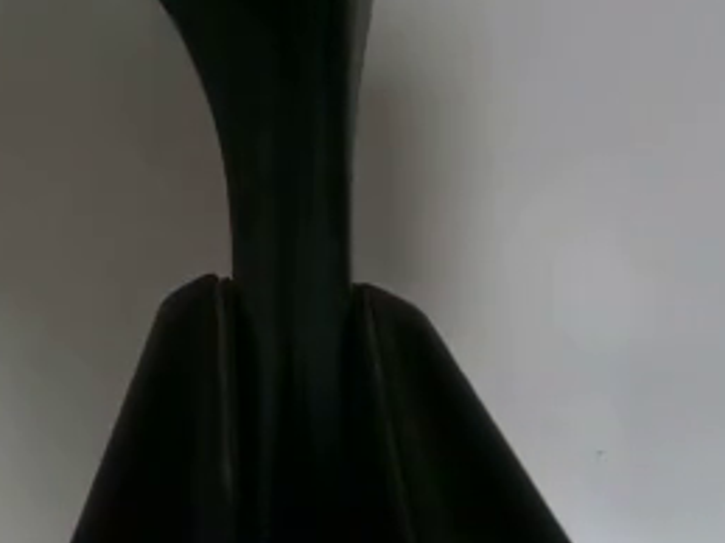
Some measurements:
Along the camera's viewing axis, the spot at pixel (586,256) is two hundred millimetres out.
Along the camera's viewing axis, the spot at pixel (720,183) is two hundred four millimetres out.
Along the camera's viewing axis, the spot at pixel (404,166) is one hundred ninety-two millimetres out.
